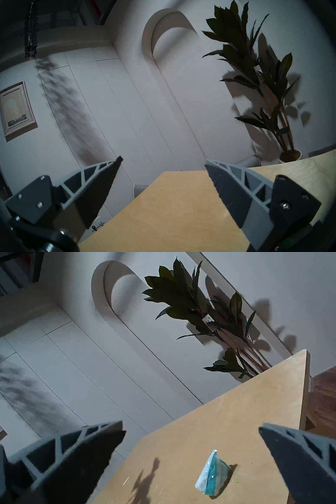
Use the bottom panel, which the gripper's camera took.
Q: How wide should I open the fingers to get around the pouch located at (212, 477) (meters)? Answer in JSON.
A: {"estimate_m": 0.054}
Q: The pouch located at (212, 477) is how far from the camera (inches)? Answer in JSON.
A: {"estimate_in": 15.5}
